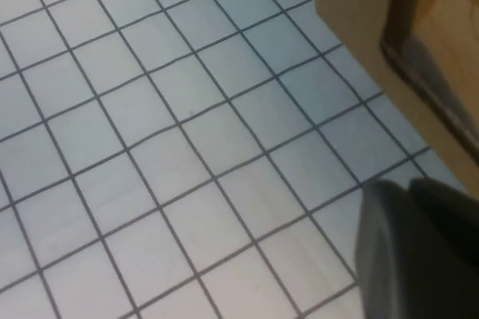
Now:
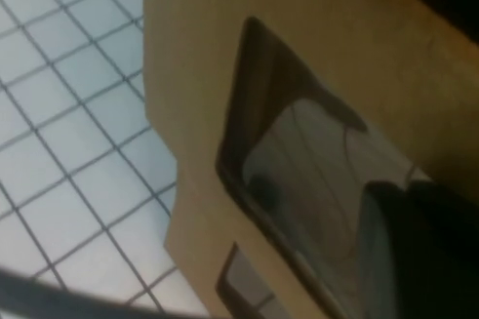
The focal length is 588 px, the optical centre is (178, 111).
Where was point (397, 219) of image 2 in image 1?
on the gripper
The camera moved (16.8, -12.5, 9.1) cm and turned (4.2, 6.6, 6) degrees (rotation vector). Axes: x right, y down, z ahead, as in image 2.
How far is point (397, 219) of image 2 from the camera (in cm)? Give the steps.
Match in image 1: it moves with the camera, so can't triangulate
Depth by eye ≈ 9.7 cm
